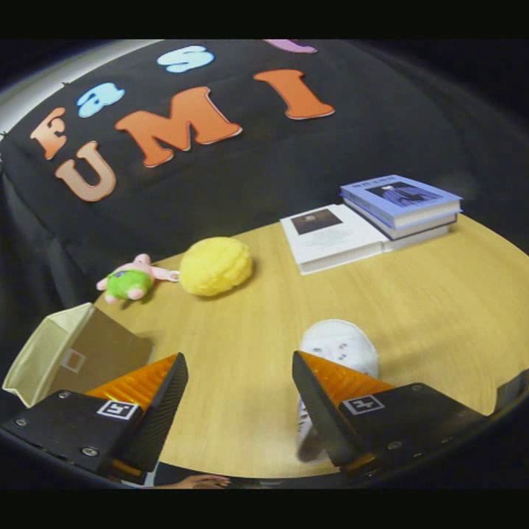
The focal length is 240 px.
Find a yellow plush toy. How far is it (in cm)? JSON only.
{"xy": [215, 261], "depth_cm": 39.0}
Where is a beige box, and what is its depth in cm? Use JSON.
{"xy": [81, 350], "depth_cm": 25.1}
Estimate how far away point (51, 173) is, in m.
0.650
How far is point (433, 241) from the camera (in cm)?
31.2
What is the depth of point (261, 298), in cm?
38.9
